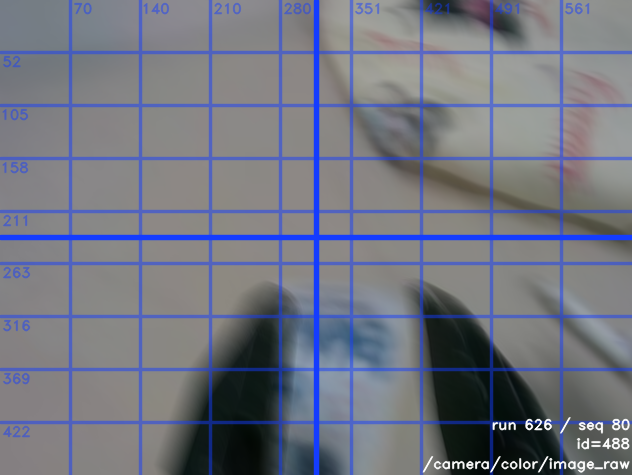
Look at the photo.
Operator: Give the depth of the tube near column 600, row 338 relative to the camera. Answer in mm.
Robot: 403
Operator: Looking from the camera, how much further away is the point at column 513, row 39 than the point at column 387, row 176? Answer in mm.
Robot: 101
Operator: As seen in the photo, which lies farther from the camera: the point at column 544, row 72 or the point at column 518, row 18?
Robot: point at column 518, row 18
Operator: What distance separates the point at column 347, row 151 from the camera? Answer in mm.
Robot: 608
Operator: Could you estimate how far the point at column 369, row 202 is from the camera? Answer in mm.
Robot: 547
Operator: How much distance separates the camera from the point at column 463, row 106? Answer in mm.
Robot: 545
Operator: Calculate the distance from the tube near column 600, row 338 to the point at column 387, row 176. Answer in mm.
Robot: 308
